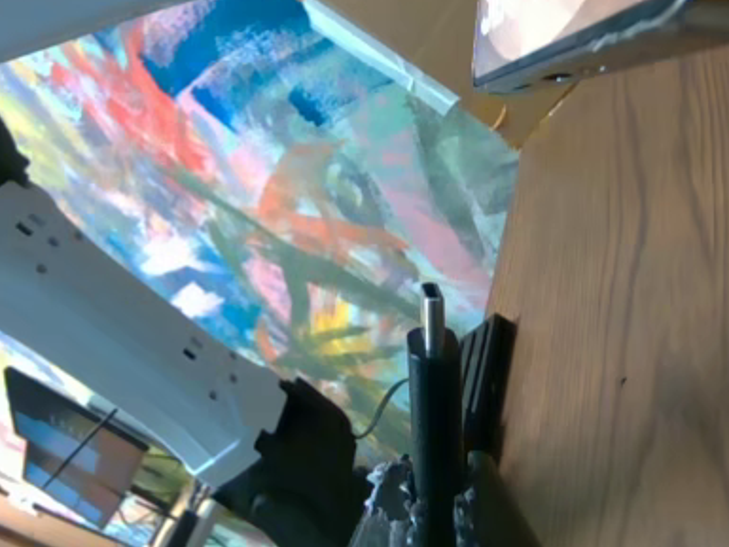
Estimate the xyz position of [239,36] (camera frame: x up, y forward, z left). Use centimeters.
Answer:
(32.0, 85.1, 16.6)

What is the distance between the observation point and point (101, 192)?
1.17 m

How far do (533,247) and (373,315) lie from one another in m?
0.64

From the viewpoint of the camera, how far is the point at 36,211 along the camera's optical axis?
13.05 inches

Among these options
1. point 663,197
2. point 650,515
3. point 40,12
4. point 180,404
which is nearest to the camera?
point 40,12

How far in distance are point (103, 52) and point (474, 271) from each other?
659mm

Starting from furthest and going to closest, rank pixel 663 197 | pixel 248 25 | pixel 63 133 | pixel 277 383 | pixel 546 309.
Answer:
pixel 63 133, pixel 248 25, pixel 546 309, pixel 663 197, pixel 277 383

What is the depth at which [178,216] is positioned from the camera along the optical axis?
1154 millimetres

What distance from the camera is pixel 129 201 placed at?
116.5 cm

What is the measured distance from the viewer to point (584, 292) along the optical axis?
0.45 metres

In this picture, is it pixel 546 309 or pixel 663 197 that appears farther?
pixel 546 309

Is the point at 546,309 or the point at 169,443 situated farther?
the point at 546,309

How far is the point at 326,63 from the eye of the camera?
2.742 feet

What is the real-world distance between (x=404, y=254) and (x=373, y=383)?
16.48 inches

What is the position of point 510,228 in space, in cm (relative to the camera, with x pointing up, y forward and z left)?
(5.1, 67.5, -16.4)

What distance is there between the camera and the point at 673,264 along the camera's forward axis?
0.37 meters

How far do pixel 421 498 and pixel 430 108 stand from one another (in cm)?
79.7

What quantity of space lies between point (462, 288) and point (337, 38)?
1.553ft

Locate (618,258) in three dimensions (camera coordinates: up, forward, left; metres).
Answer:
(0.011, 0.431, -0.185)

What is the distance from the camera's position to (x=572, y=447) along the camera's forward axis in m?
0.37

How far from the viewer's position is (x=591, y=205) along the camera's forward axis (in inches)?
20.27

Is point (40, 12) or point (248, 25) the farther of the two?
point (248, 25)

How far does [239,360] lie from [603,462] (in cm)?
22.0
